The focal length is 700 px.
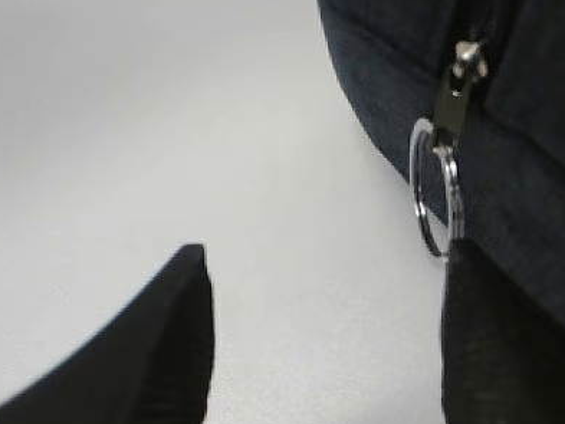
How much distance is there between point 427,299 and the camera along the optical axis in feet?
0.701

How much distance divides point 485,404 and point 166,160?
0.179 metres

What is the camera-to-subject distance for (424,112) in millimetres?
155

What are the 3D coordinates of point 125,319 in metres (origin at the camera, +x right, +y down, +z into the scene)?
(-0.020, 0.014, 0.094)

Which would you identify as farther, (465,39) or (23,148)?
(23,148)

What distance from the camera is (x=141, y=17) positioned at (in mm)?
283

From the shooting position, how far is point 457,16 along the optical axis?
0.117 m

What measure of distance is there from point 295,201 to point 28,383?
99 millimetres

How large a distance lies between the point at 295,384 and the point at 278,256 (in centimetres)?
4.0

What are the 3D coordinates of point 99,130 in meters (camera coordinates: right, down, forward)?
(-0.067, -0.031, 0.265)

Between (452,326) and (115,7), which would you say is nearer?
(452,326)

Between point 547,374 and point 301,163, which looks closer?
point 547,374

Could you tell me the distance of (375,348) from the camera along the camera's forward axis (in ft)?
0.696

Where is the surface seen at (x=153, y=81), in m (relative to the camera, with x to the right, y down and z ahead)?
(-0.049, -0.050, 0.269)

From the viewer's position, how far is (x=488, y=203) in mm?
163

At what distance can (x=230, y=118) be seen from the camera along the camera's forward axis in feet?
0.833

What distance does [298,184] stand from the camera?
239 millimetres

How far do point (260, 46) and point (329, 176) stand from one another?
2.43 inches

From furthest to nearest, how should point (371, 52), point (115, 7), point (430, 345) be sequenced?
point (115, 7) > point (430, 345) > point (371, 52)

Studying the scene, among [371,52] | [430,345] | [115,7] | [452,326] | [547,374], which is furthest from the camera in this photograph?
[115,7]

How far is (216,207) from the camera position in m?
0.242

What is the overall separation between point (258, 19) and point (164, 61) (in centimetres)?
3.9

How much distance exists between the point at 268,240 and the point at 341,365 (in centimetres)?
4.7
